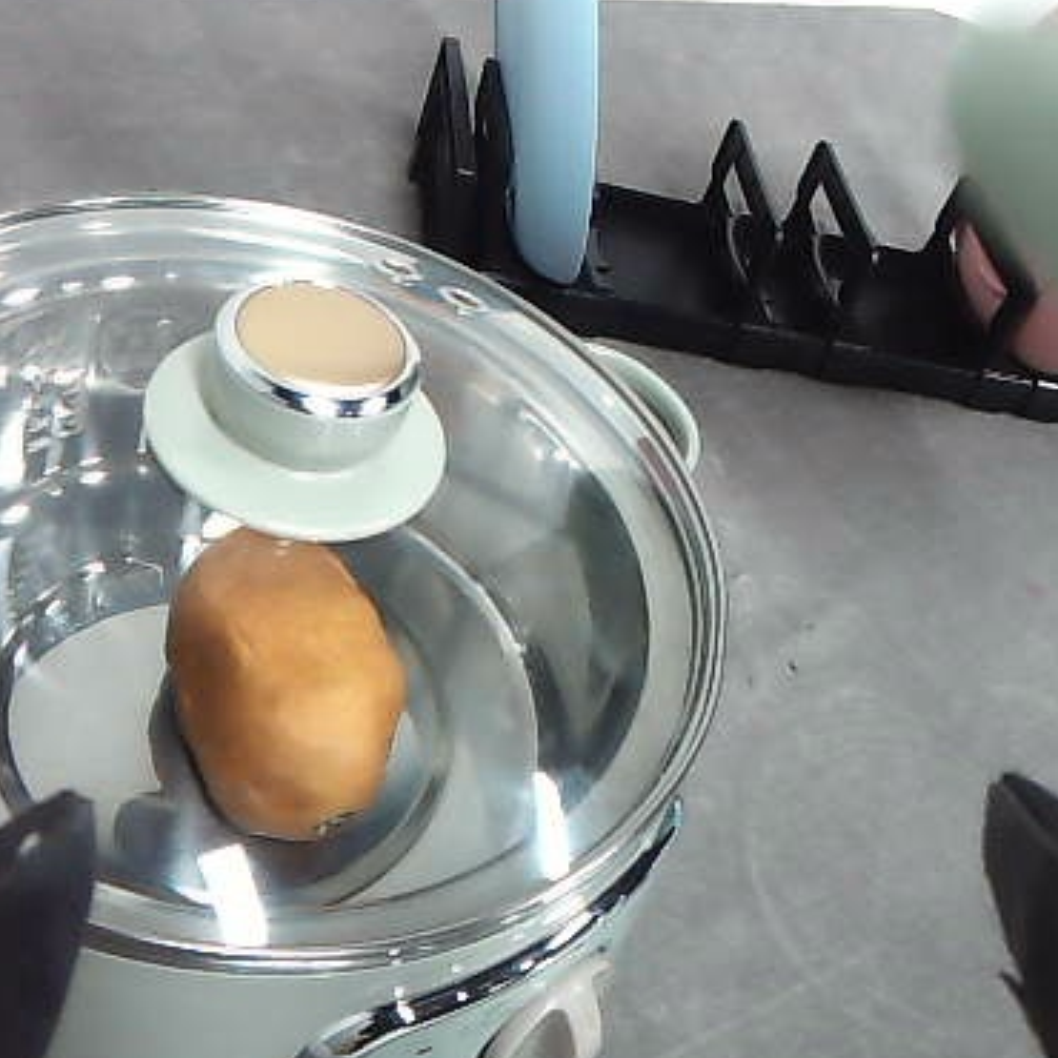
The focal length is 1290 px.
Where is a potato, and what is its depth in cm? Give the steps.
Location: (284, 664)
Edges: (219, 542), (346, 817)
Size in pixels = √((346 - 219)² + (817 - 542)²) = 303 px
Real size ≈ 8.3 cm
Depth = focal length · real size / size in pixels = 1290 · 8.3 / 303 = 35.3 cm
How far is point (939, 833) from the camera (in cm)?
50.9
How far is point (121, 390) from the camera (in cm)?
39.7
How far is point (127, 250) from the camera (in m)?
0.38
